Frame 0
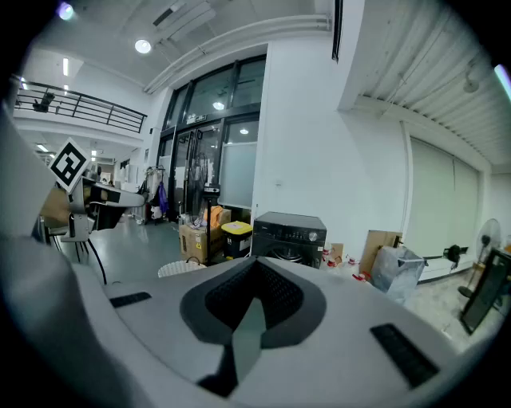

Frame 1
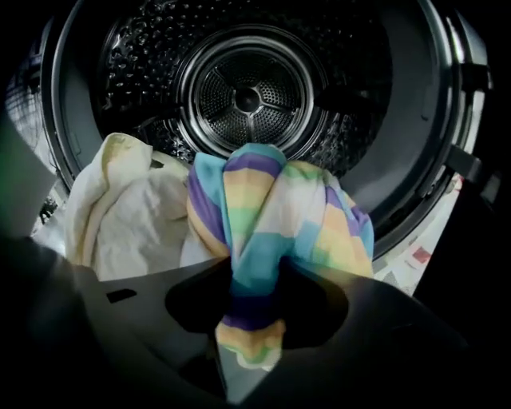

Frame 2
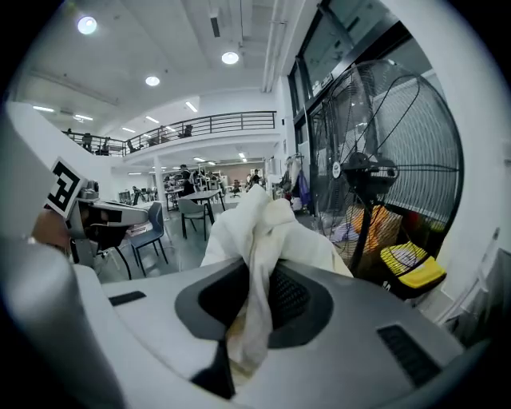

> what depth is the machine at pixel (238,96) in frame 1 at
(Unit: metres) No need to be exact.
0.4 meters.
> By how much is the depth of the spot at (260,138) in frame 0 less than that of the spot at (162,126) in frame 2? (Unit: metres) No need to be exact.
2.6 meters.
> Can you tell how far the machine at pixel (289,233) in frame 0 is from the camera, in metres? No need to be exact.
0.9 meters.
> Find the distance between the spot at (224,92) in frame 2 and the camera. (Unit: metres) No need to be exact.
4.1 meters.
